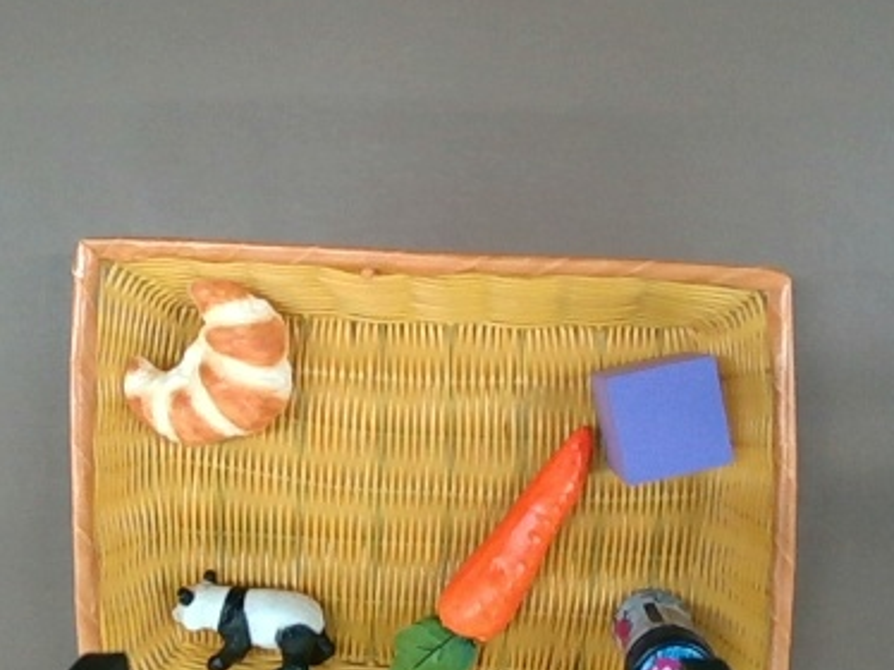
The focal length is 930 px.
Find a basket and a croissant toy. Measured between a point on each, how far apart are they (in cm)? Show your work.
Basket: at (445, 369), depth ~ 56.7 cm
Croissant toy: at (228, 388), depth ~ 52.1 cm
Difference in the image plane ~ 12.2 cm
Depth difference = 56.7 - 52.1 = 4.6 cm
Straight-line distance = sqrt(difference in the image plane**2 + depth difference**2) = sqrt(12.2**2 + 4.6**2) = 13.0 cm
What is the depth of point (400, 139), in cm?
56.6
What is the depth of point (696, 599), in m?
0.559
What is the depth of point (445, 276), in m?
0.513
